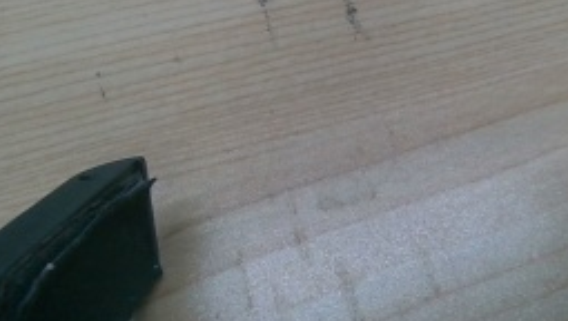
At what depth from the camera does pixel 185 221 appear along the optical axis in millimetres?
105

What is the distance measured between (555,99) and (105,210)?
98 mm

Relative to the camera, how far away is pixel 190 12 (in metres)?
0.128

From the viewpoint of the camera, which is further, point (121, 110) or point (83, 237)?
point (121, 110)

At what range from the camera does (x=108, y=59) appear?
12.4 cm

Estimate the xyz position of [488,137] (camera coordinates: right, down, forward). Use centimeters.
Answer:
(4.6, -0.5, 10.4)

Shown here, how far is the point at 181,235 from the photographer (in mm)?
103

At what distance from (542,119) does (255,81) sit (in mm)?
68

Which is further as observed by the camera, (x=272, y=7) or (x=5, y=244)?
(x=272, y=7)

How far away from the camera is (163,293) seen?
0.323ft

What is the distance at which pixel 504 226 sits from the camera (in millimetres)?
96

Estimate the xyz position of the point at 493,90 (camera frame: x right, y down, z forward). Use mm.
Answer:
(50, -17, 109)

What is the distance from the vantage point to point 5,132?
0.118 metres

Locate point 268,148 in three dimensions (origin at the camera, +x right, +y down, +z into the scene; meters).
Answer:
(-0.003, -0.003, 0.110)

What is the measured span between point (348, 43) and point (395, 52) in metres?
0.012

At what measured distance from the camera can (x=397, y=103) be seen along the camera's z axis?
111 millimetres

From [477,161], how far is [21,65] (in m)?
0.111

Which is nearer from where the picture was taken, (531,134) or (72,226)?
(72,226)

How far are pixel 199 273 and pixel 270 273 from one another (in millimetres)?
14

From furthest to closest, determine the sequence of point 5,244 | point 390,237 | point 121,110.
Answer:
1. point 121,110
2. point 390,237
3. point 5,244

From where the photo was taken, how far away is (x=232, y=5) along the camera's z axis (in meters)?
0.128

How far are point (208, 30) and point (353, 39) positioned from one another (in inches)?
1.45

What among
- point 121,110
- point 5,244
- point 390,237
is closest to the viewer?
point 5,244
